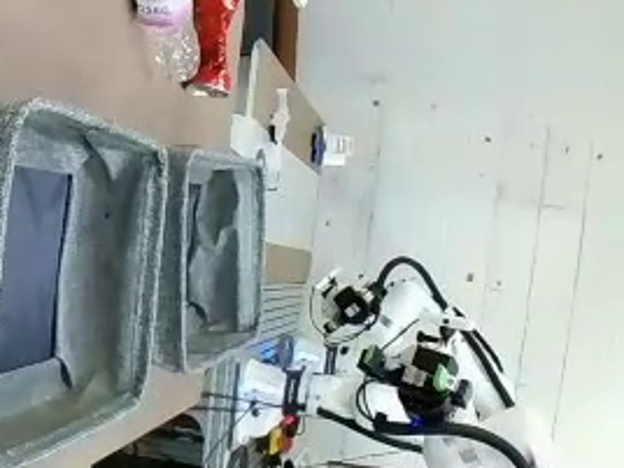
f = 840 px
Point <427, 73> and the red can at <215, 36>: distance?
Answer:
272.7 cm.
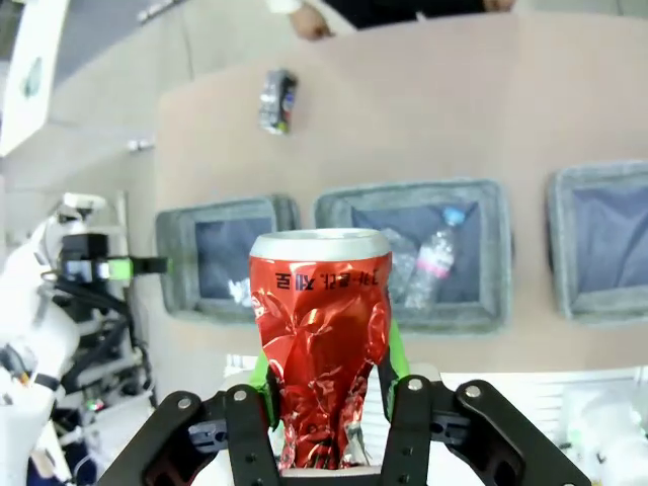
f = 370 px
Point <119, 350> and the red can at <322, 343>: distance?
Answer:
225.5 cm.
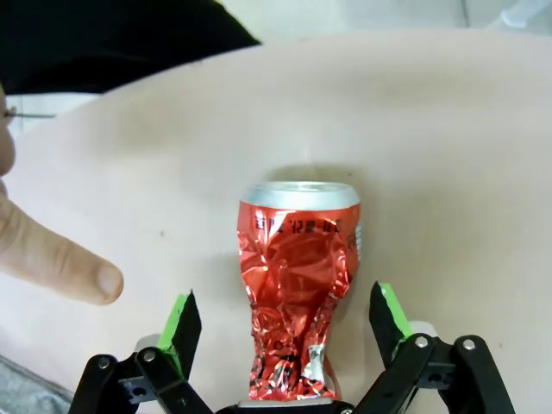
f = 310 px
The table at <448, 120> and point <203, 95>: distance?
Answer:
12.8 cm.
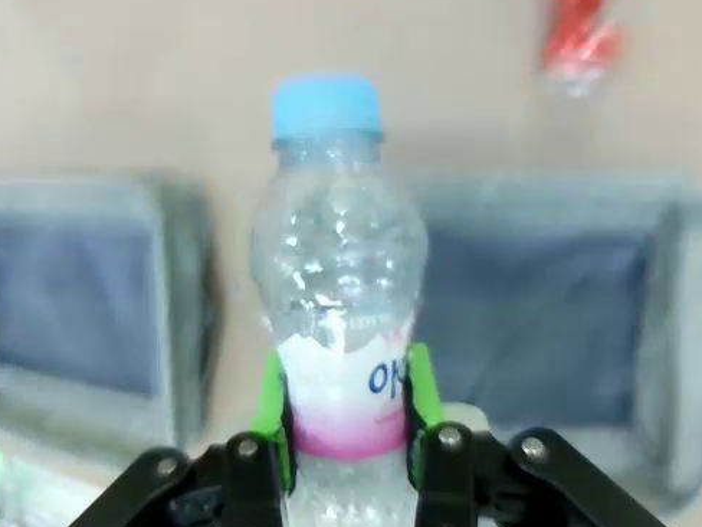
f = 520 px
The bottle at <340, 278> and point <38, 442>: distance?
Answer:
37.9 cm.
